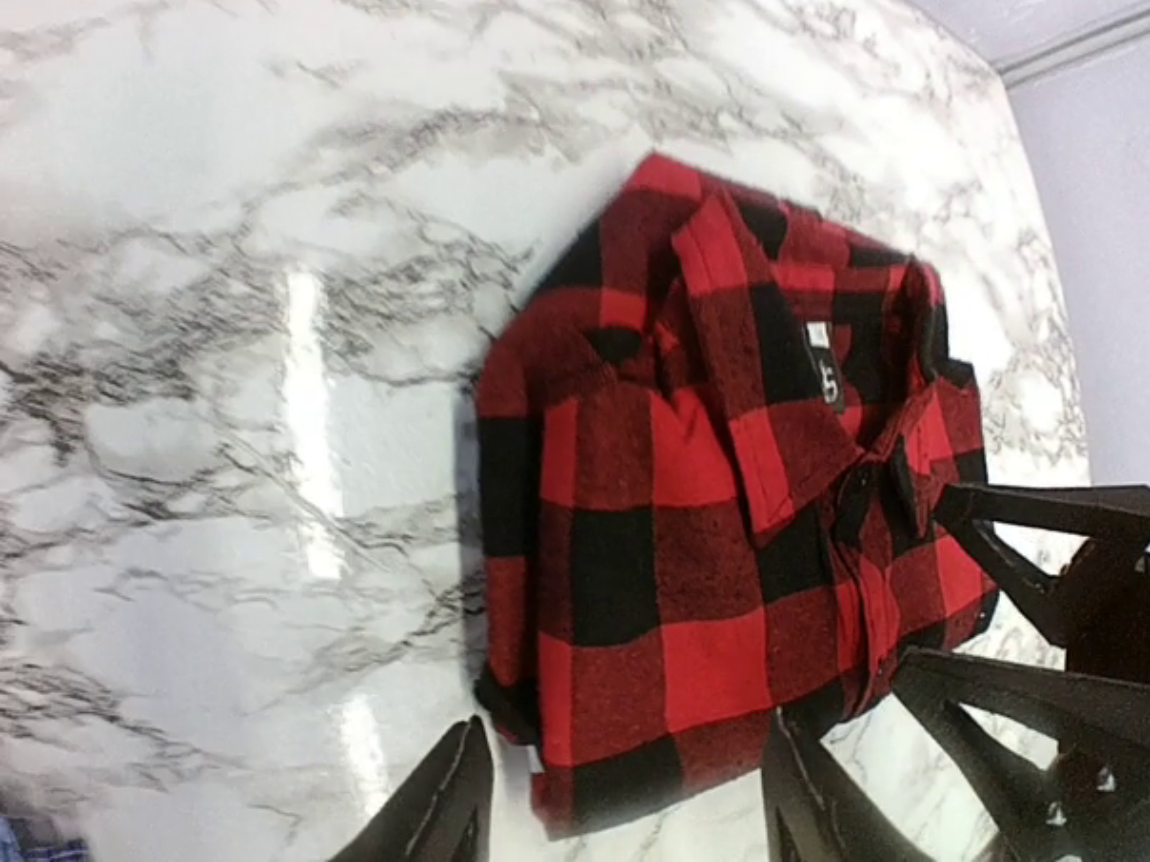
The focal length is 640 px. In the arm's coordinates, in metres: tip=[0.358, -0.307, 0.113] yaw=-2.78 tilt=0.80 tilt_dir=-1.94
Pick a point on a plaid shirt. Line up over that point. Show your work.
Plaid shirt: pixel (713, 543)
Where the gripper would land: (428, 636)
Error right in the picture: about 0.078 m
Error up in the picture: about 0.027 m
Picture right, in the arm's axes = (cos(yaw), sin(yaw)) = (cos(-2.78), sin(-2.78)) = (-0.935, -0.354)
Picture up, in the arm's axes = (-sin(yaw), cos(yaw)) = (0.354, -0.935)
Move = error right * picture right + error up * picture up = 0.078 * (-0.935, -0.354) + 0.027 * (0.354, -0.935) = (-0.063, -0.053) m
Target = tip + move = (0.358, -0.307) + (-0.063, -0.053) = (0.295, -0.360) m
Length of the move = sqrt((-0.063)^2 + (-0.053)^2) = 0.082 m
Lined up already (within 0.02 m)? 0.082 >= 0.02, so no
